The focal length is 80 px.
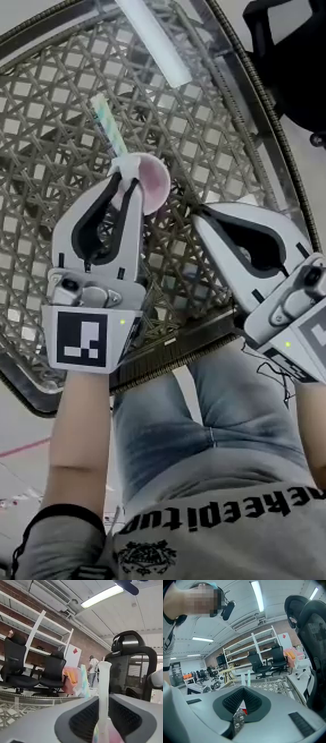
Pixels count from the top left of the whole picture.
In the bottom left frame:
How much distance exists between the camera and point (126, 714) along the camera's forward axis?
62mm

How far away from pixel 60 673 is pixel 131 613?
266.2 centimetres

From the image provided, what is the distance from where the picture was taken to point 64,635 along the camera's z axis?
2.19 meters

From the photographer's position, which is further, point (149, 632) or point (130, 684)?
point (149, 632)

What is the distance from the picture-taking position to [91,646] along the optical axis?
366.9 centimetres

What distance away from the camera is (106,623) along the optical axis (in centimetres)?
268.3

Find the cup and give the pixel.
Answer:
[108, 736]

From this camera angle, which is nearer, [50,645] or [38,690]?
[38,690]

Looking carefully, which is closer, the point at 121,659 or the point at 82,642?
the point at 121,659

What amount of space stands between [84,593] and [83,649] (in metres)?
2.11

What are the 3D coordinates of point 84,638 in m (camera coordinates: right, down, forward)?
(0.118, -1.023, 3.358)

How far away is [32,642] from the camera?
182.6 cm

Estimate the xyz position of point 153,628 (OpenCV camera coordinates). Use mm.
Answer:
(2690, -1304, 1985)

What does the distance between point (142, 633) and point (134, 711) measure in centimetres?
352.3

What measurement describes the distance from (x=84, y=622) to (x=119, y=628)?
151.2 centimetres

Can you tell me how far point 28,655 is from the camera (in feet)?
5.87

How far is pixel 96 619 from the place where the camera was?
2651 mm

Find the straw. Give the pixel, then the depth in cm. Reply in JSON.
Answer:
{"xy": [104, 693], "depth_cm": 10.1}

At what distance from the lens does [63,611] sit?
2.29 m
